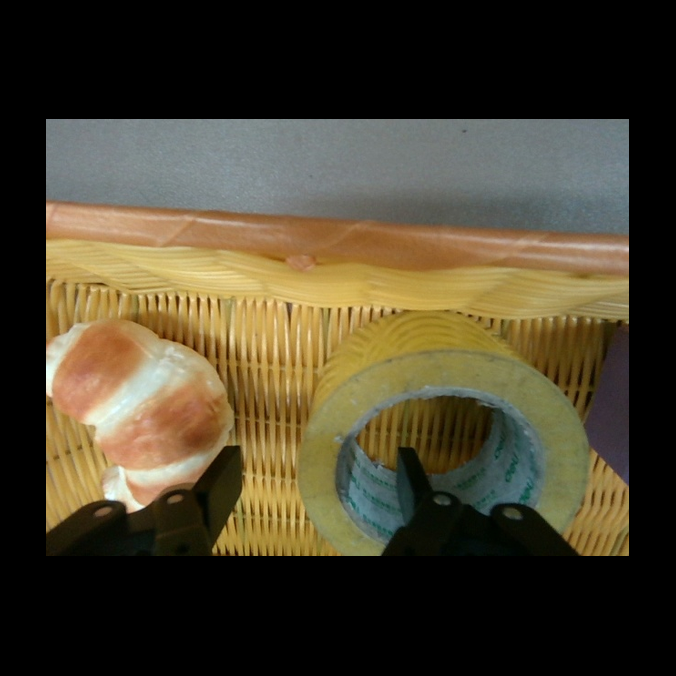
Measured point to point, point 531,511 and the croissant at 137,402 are 6 in apart.
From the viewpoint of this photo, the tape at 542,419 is 5 in away.
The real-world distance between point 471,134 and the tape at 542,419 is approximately 5 in.
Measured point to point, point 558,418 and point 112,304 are 8 in apart.
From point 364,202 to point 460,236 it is 3 in.
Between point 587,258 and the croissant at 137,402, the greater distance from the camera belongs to the croissant at 137,402.
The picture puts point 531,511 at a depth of 4 in.
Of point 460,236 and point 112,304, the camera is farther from point 112,304.
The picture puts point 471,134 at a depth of 6 in.
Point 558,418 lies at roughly 5 in from the camera.
